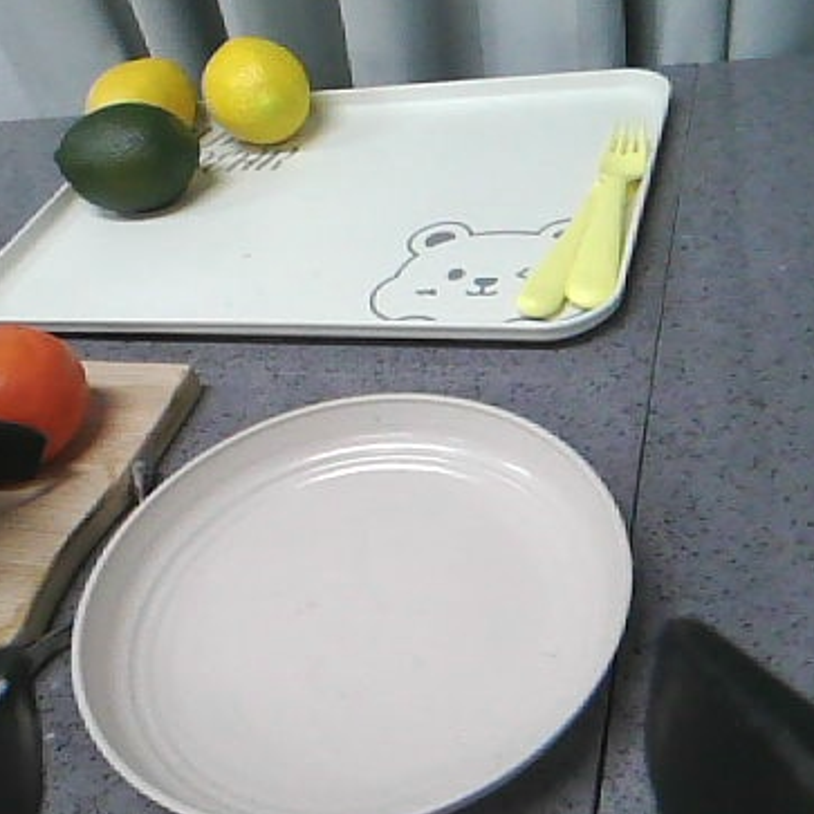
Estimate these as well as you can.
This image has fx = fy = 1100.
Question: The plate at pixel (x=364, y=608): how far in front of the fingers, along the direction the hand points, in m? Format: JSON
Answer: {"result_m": 0.255}

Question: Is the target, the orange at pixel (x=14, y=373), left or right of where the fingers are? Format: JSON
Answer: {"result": "left"}

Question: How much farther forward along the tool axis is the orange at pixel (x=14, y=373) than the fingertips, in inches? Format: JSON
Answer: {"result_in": 13.4}

